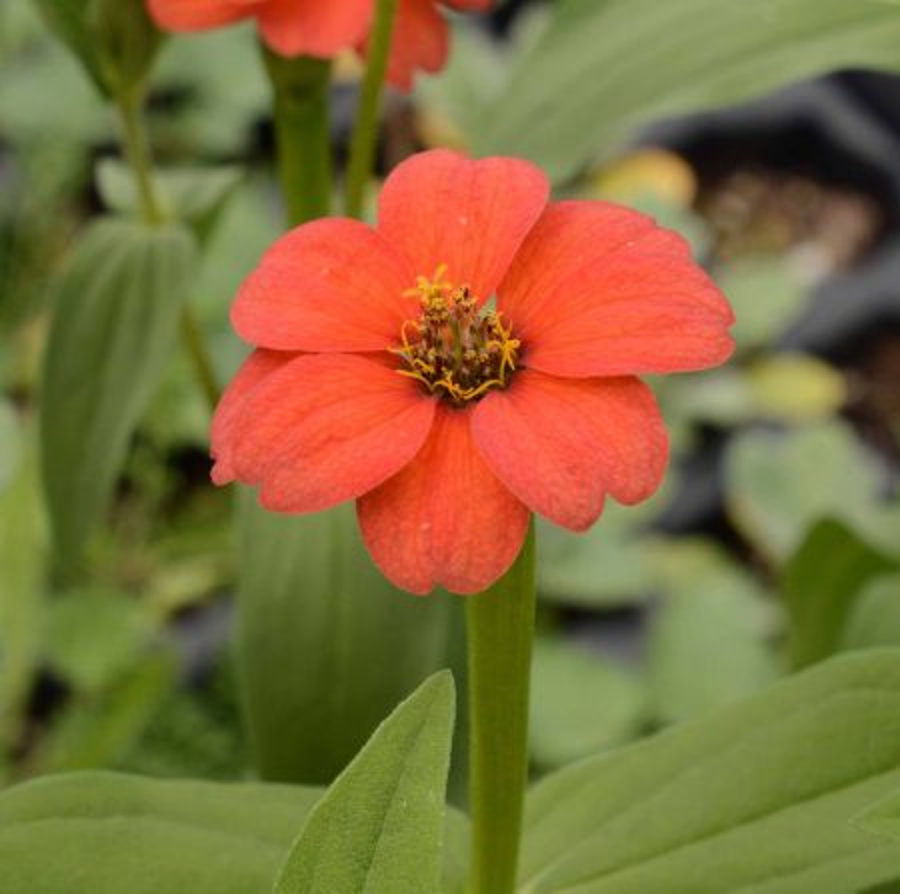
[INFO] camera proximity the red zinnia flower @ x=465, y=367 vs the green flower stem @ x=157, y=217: the red zinnia flower
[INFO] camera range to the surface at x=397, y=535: 23.0 centimetres
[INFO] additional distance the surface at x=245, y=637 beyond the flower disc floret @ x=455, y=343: 7.5 centimetres
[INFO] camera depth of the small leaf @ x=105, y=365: 33.3 centimetres
